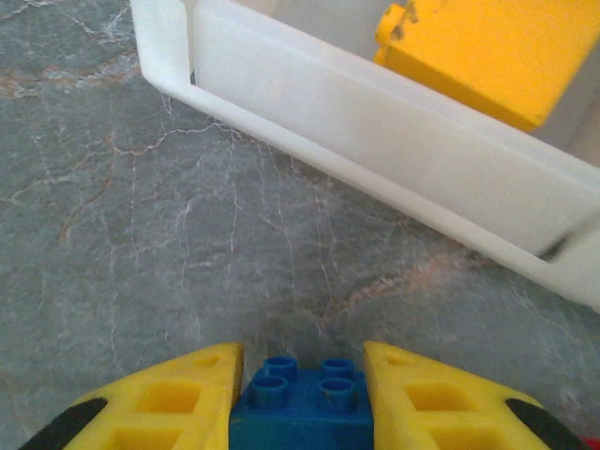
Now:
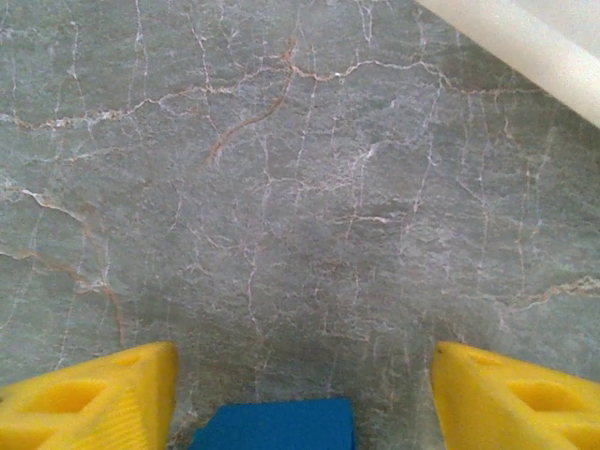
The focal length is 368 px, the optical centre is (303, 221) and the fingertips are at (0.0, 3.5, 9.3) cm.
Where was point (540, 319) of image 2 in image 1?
[350, 322]
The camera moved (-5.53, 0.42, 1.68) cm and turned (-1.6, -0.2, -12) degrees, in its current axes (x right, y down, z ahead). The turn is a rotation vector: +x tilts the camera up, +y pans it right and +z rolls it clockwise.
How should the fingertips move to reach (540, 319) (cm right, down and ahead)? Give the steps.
In image 1: (350, 322)
Lens distortion: small
Without the rotation = (350, 322) rotated by (1.6, 0.2, 12) degrees = (330, 319)
Disparity in x = 330 - 540 = -210 px
Pixels from centre = 330 - 303 = 27 px
Depth = (focal length · move right - pixels from centre · move ahead) / disparity = (368 · (-5.53) - 27 · 1.68) / (-210) = (-2035.04 - 45.36) / (-210) = -2080.4 / (-210) = 9.9 cm
Right of the camera = (x - centre x) · depth / focal length = (540 - 303) · 9.9 / 368 = 6.4 cm
Down from the camera = (y - centre y) · depth / focal length = (319 - 221) · 9.9 / 368 = 2.6 cm
Offset = (right, down, depth) - fingertips = (6.4, 2.6, 9.9) - (0.0, 3.5, 9.3) = (6.4, -0.9, 0.6) cm
Is that point where the fingertips would close? no
